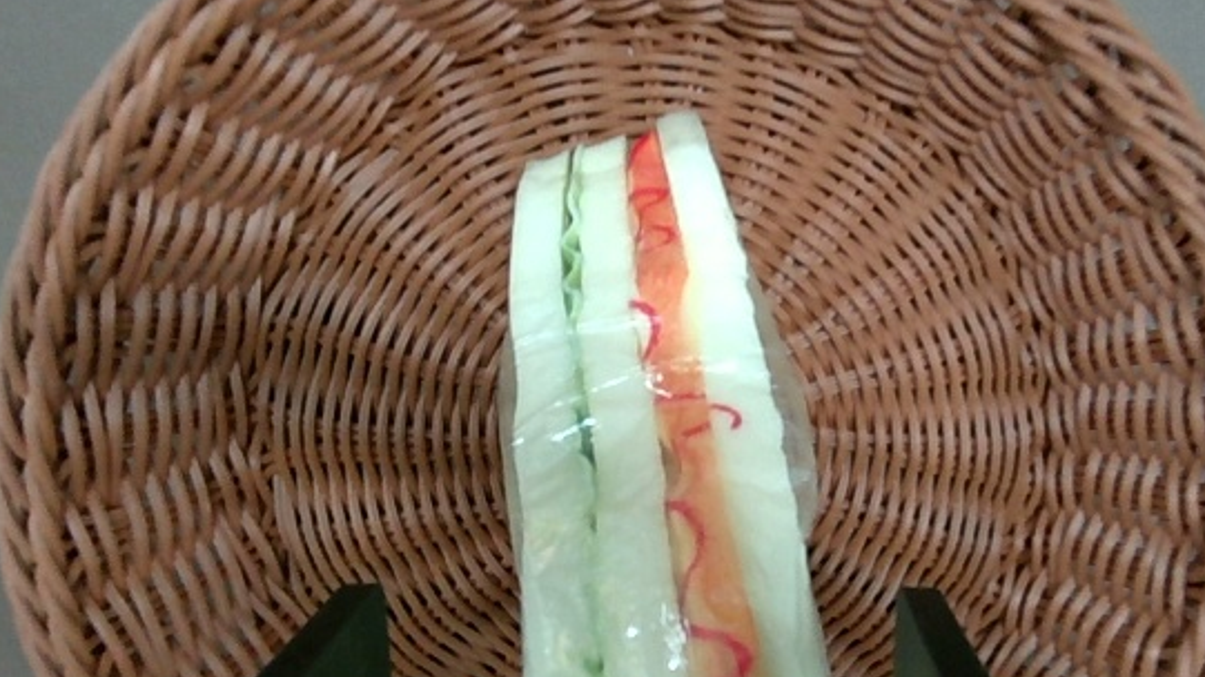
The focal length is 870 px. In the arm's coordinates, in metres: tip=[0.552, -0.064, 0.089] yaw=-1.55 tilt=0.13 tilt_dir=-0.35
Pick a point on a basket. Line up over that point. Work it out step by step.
Basket: at (1005, 252)
Where the gripper would land: (648, 602)
Gap right in the image ≈ 0.096 m
Gap up in the image ≈ 0.067 m
Image right, in the arm's axes = (cos(yaw), sin(yaw)) = (cos(-1.55), sin(-1.55)) = (0.021, -1.000)
Image up, in the arm's axes = (-sin(yaw), cos(yaw)) = (1.000, 0.021)
Move = gap right · image right + gap up · image up = 0.096 · (0.021, -1.000) + 0.067 · (1.000, 0.021) = (0.069, -0.095) m
Goal = tip + move = (0.552, -0.064) + (0.069, -0.095) = (0.621, -0.159) m
Distance to move = √(0.069² + (-0.095)²) = 0.117 m
Lined up before moving (within 0.02 m)? 0.117 ≥ 0.02, so no
